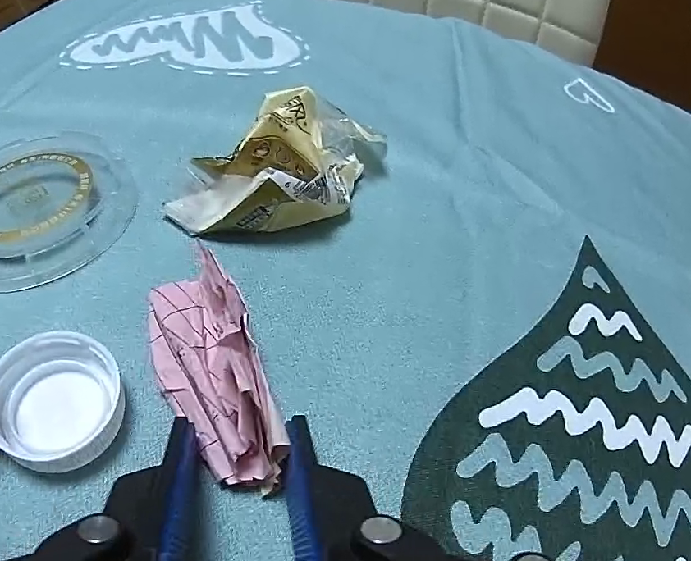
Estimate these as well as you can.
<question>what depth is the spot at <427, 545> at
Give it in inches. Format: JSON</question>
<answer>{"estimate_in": 3}</answer>
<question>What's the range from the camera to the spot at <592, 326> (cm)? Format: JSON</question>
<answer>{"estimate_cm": 18}</answer>
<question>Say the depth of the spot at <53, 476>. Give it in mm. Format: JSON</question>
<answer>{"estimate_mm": 109}</answer>
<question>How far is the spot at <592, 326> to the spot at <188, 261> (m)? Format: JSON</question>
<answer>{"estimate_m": 0.15}</answer>
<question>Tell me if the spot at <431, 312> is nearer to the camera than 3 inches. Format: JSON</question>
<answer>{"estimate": false}</answer>
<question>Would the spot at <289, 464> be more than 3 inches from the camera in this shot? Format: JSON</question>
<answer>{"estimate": true}</answer>
